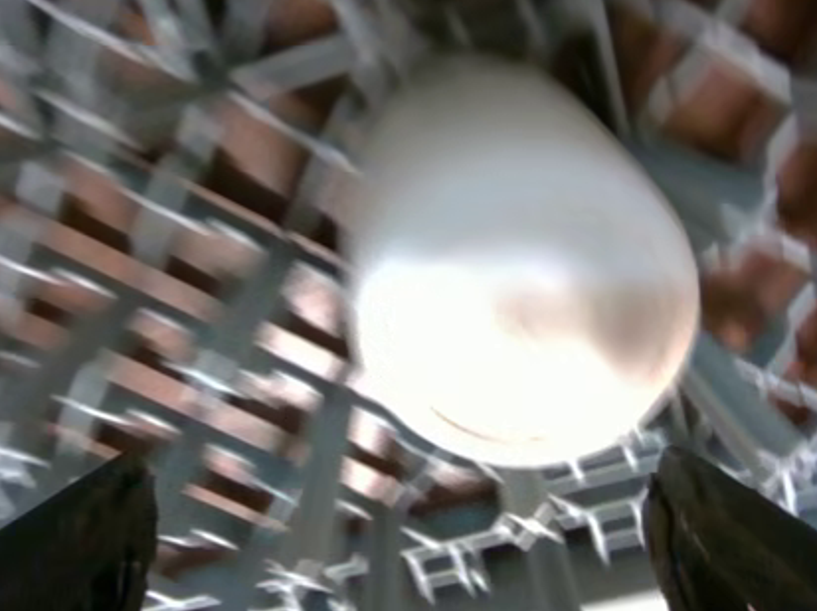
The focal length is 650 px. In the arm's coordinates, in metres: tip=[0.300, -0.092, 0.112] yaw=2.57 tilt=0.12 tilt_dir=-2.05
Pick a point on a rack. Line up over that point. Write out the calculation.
Rack: pixel (62, 216)
Where the gripper would land: (395, 269)
Offset right in the image ≈ -0.111 m
Offset up in the image ≈ 0.013 m
Image right, in the arm's axes = (cos(yaw), sin(yaw)) = (cos(2.57), sin(2.57)) = (-0.841, 0.541)
Image up, in the arm's axes = (-sin(yaw), cos(yaw)) = (-0.541, -0.841)
Move = offset right × image right + offset up × image up = -0.111 × (-0.841, 0.541) + 0.013 × (-0.541, -0.841) = (0.086, -0.071) m
New position = tip + move = (0.300, -0.092) + (0.086, -0.071) = (0.386, -0.163) m
Distance to move = √(0.086² + (-0.071)²) = 0.112 m
Lined up before moving (within 0.02 m)? 0.112 ≥ 0.02, so no
